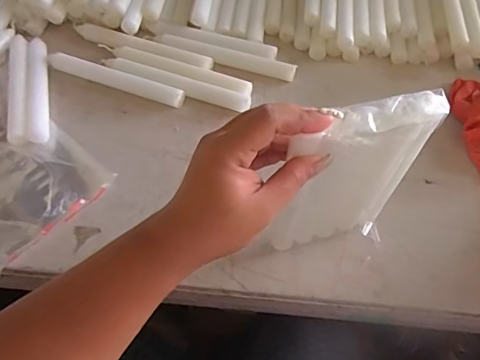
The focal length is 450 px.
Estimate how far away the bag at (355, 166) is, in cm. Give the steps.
Opposite edges: (258, 240), (442, 90)
True size ≈ 20.4 cm
Size in the image = sqrt((442 - 258)^2 + (240 - 90)^2) = 237 px
Depth = focal length * true size / size in the image = 450 * 20.4 / 237 = 38.7 cm
